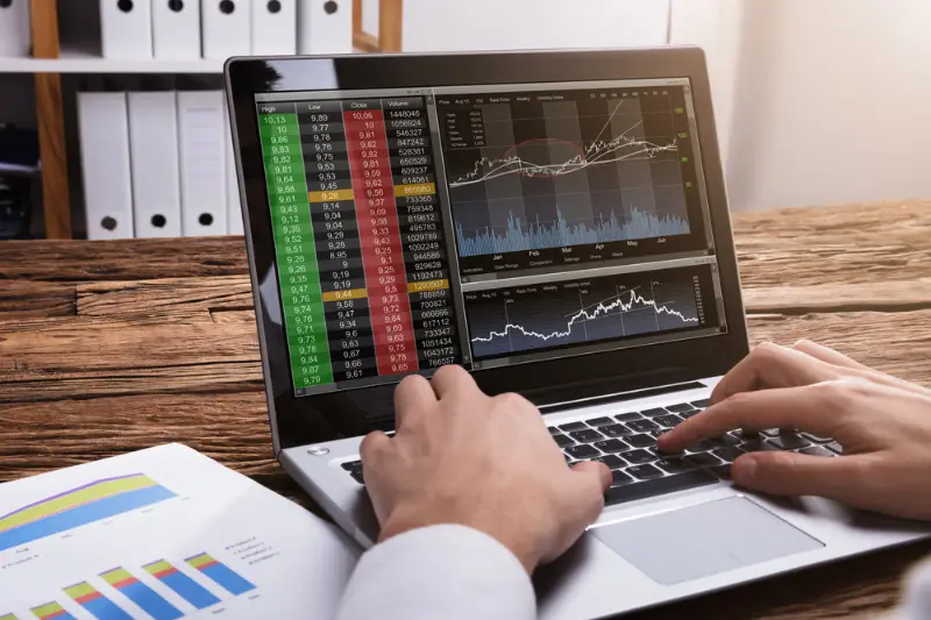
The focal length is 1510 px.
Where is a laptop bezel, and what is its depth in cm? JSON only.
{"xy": [502, 379], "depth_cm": 100.9}
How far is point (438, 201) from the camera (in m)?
1.01
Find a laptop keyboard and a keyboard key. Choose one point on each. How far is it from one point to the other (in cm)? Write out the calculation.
Laptop keyboard: at (656, 465), depth ~ 92.1 cm
Keyboard key: at (658, 486), depth ~ 89.3 cm
Offset across the image ~ 1.0 cm
Depth offset = 92.1 - 89.3 = 2.8 cm
Total distance = sqrt(offset across the image**2 + depth offset**2) = sqrt(1.0**2 + 2.8**2) = 3.0 cm
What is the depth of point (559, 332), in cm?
102.7
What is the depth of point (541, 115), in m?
1.05
